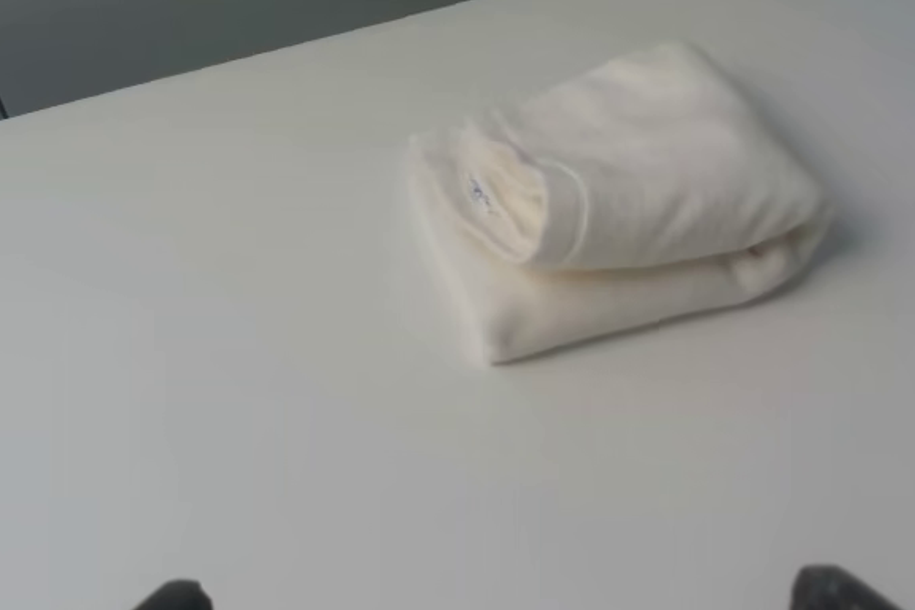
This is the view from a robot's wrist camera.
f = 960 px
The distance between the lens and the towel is 44.8 cm.
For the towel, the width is 18.1 cm.
